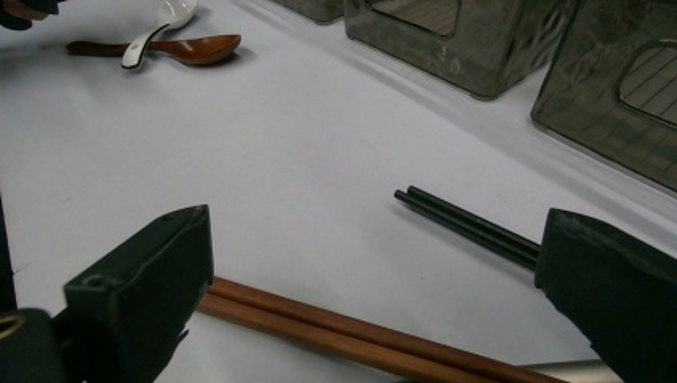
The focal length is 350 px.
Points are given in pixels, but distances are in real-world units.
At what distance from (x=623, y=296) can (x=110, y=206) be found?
0.730ft

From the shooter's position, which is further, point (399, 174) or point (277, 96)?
point (277, 96)

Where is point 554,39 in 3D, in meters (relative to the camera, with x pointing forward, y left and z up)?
(0.229, -0.144, 0.101)

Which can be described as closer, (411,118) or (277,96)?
(411,118)

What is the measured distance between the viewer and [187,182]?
20.1 centimetres

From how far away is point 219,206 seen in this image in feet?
0.609

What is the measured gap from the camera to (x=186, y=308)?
0.074 meters

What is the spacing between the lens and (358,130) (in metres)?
0.217

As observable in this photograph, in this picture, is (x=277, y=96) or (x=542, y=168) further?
(x=277, y=96)

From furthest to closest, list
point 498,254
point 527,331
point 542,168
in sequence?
point 542,168
point 498,254
point 527,331

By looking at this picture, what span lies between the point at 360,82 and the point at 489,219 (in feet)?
0.462

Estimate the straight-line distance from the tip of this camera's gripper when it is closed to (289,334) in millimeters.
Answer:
57

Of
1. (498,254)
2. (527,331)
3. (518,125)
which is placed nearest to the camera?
(527,331)

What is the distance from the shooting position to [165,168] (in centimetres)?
21.1

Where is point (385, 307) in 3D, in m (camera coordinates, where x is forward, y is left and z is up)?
(0.141, -0.019, -0.047)

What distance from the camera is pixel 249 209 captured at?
18.2 cm

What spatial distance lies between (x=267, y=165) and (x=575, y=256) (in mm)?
161

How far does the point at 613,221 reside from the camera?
158 millimetres

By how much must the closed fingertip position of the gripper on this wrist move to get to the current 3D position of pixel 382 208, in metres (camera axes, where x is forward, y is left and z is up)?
(0.062, -0.013, -0.002)

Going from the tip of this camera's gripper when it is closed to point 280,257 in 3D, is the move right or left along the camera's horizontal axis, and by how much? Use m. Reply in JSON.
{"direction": "left", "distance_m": 0.036}

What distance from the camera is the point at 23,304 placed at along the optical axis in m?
0.157

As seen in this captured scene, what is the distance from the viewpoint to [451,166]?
0.189 m

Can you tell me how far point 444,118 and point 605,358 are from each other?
0.546 ft

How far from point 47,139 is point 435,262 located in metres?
0.274

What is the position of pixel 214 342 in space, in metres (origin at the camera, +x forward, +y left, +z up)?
(0.138, 0.049, -0.060)

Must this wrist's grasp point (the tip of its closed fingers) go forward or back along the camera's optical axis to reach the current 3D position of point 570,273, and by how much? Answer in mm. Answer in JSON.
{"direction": "back", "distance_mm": 36}

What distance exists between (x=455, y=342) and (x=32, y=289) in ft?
0.625
